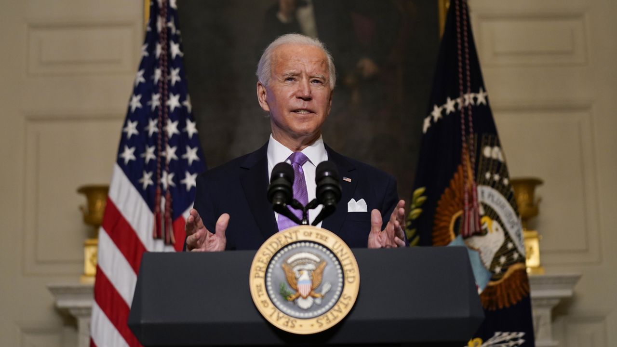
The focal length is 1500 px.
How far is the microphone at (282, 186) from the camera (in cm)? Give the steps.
Edges: (282, 162), (280, 205)
Actual size across the line of sight ≈ 9.9 cm
Apparent size = √((282 - 280)² + (205 - 162)²) = 43 px
Distance from the camera = focal length · actual size / apparent size = 1500 · 9.9 / 43 = 345.3 cm
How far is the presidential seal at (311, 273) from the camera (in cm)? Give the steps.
Edges: (248, 280), (360, 279)
Actual size across the line of sight ≈ 23.4 cm
Apparent size = √((360 - 248)² + (280 - 279)²) = 112 px
Distance from the camera = focal length · actual size / apparent size = 1500 · 23.4 / 112 = 313.4 cm
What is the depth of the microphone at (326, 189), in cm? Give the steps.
Edges: (329, 160), (324, 220)
Actual size across the line of sight ≈ 13.8 cm
Apparent size = √((329 - 324)² + (220 - 160)²) = 60 px
Distance from the camera = focal length · actual size / apparent size = 1500 · 13.8 / 60 = 345.0 cm
